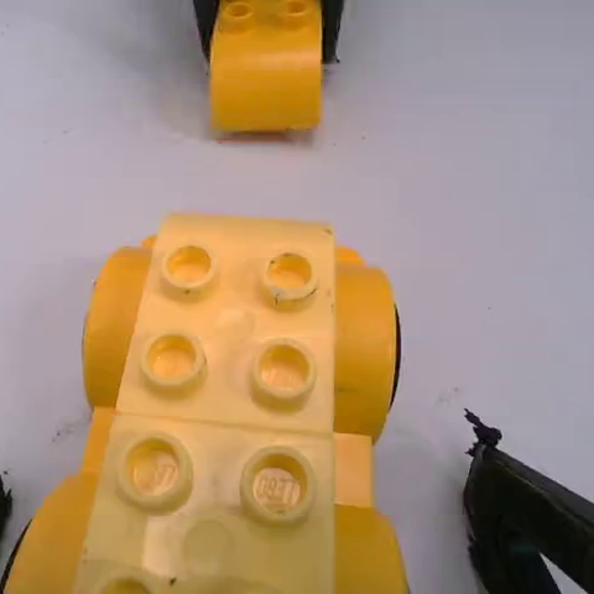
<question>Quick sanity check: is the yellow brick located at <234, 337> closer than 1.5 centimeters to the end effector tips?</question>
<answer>No</answer>
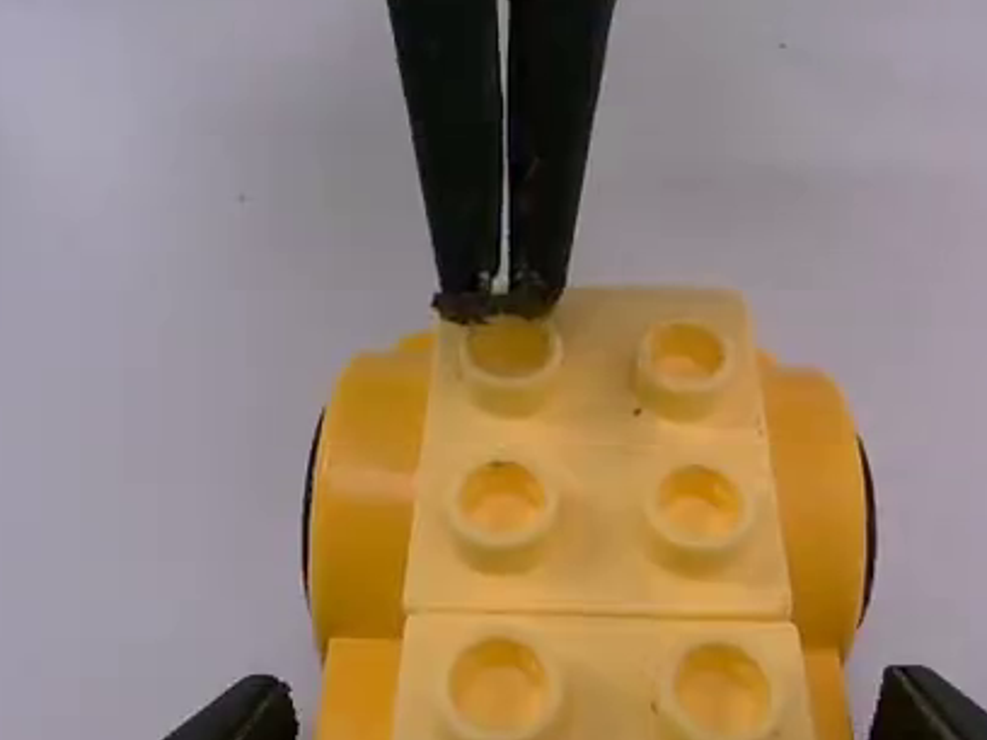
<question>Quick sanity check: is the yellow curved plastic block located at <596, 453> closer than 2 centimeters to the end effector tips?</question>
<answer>No</answer>
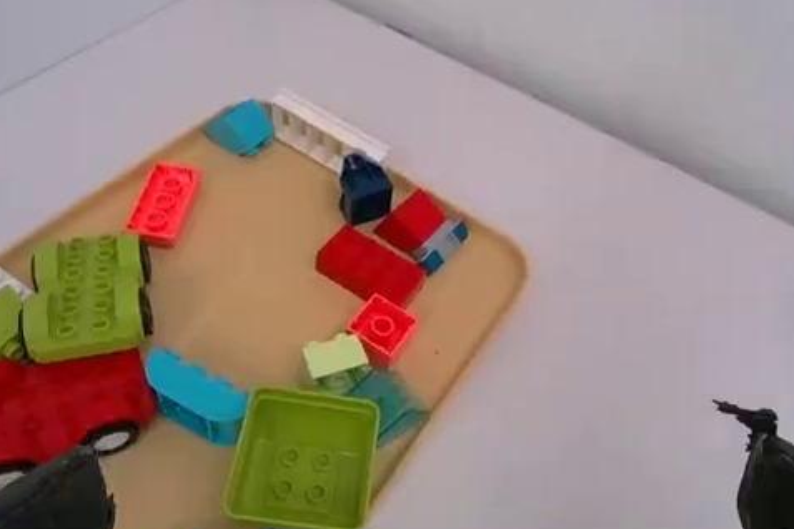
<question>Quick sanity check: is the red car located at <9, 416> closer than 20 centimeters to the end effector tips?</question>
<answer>No</answer>
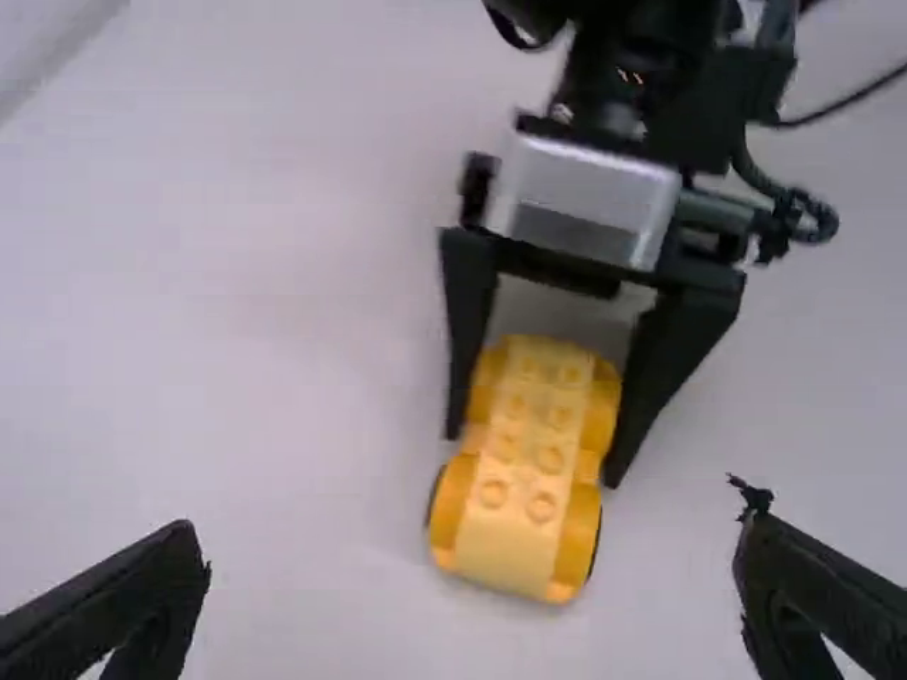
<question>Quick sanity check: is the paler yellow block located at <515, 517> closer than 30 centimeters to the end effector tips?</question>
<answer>Yes</answer>
